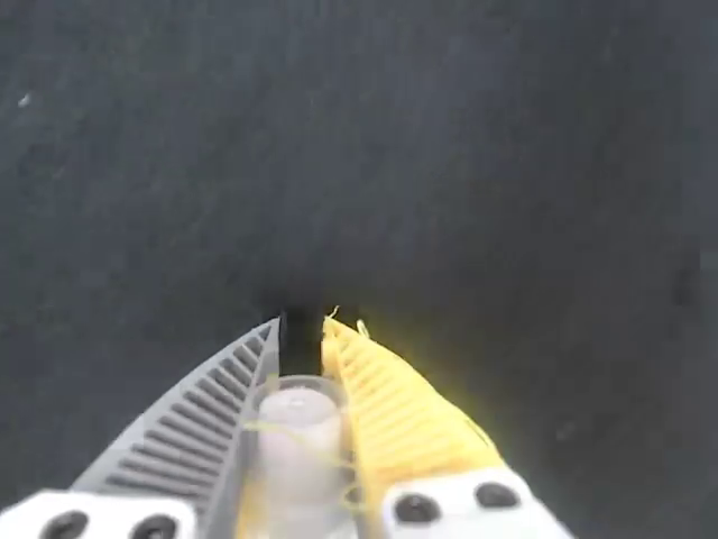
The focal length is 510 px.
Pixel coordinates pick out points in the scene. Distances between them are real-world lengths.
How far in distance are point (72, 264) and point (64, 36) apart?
0.043 m

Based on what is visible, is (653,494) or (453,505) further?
(653,494)

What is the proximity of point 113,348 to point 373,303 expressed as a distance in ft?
0.190

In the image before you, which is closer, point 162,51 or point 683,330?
point 162,51

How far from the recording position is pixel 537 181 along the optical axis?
111 millimetres

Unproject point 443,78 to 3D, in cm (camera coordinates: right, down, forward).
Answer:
(1.9, -3.7, 10.1)

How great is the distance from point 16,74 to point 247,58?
41 mm

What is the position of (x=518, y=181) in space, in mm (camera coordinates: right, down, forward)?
(37, -18, 110)

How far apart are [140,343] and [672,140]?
4.89 inches

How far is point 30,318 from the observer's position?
10.8 cm

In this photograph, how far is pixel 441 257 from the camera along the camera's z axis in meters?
0.114

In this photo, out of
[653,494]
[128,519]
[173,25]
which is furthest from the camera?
[653,494]

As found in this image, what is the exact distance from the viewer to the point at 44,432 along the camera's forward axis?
11.7 centimetres

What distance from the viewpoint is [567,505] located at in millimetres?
145

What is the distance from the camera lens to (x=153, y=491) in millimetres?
80

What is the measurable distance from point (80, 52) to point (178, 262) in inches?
1.68

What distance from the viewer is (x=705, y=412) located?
139mm

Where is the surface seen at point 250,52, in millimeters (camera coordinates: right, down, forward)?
(-18, -39, 95)

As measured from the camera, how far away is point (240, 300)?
11.2 cm

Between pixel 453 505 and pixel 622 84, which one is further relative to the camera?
pixel 622 84

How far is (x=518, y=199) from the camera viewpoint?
4.40 inches

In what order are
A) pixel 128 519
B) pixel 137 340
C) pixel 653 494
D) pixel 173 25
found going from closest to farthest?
pixel 128 519
pixel 173 25
pixel 137 340
pixel 653 494
